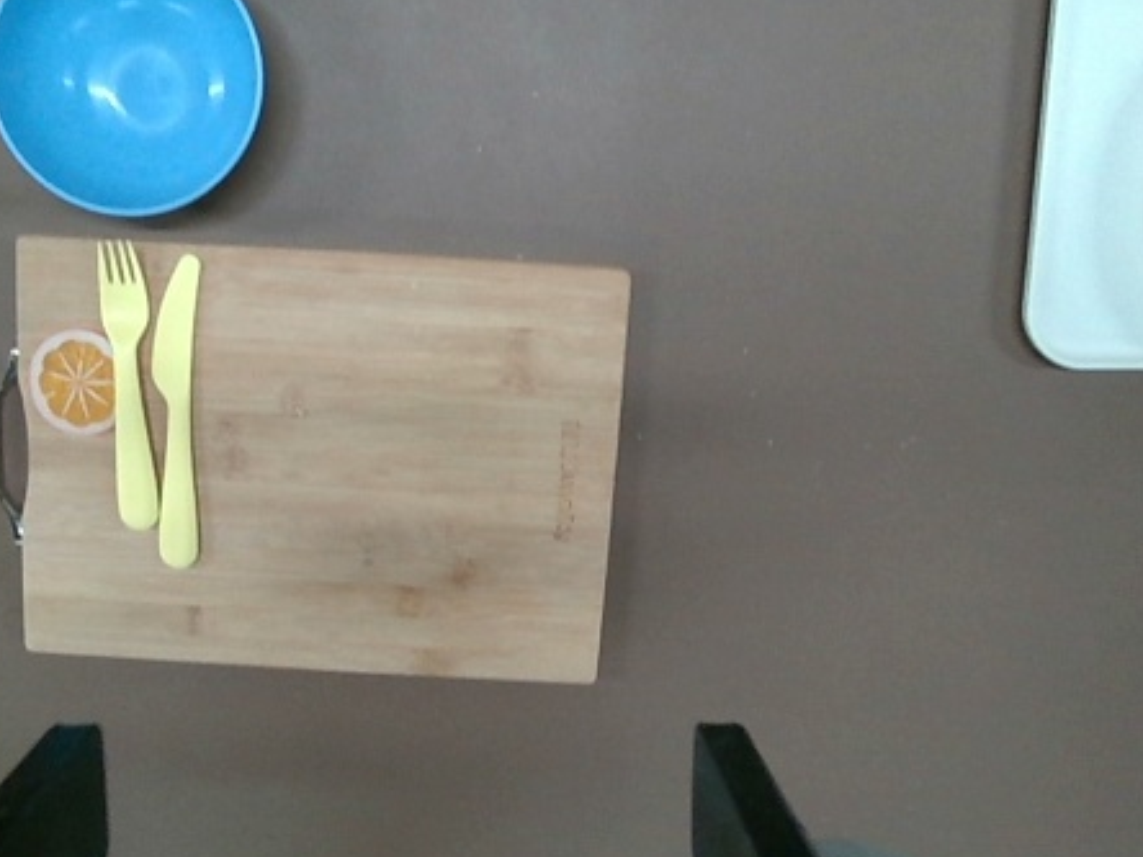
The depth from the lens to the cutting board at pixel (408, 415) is 546mm.
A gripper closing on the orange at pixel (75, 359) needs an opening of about 44mm.
